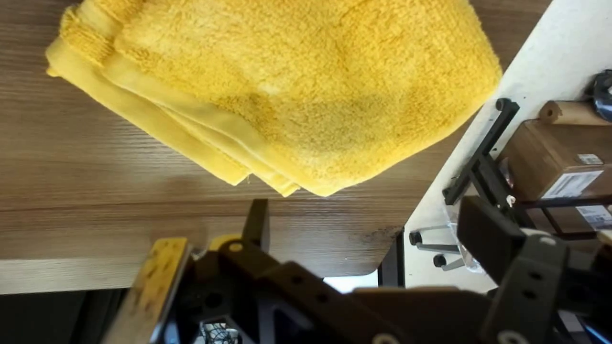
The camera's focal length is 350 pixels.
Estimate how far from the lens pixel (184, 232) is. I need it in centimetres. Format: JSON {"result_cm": 31.5}
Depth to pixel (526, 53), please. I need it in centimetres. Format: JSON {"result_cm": 92.9}
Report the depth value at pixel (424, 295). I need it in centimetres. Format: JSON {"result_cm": 9.4}
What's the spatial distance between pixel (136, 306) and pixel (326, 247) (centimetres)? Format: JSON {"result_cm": 30.0}
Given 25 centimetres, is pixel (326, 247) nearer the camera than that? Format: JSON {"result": false}
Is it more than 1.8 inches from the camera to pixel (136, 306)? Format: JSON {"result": true}
